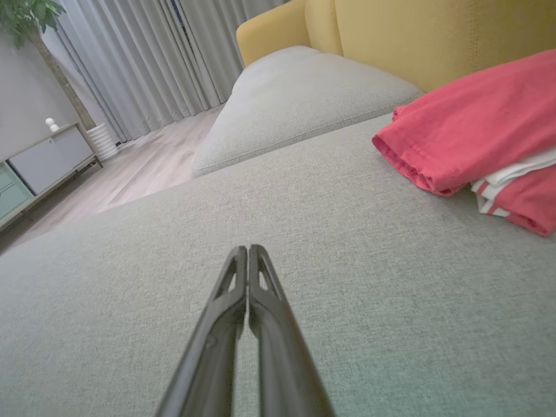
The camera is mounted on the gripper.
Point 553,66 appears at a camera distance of 23 cm.
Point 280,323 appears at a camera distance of 7 cm.
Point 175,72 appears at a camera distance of 341 cm.
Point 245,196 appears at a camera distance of 33 cm.
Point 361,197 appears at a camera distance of 26 cm.
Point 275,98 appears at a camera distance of 81 cm.
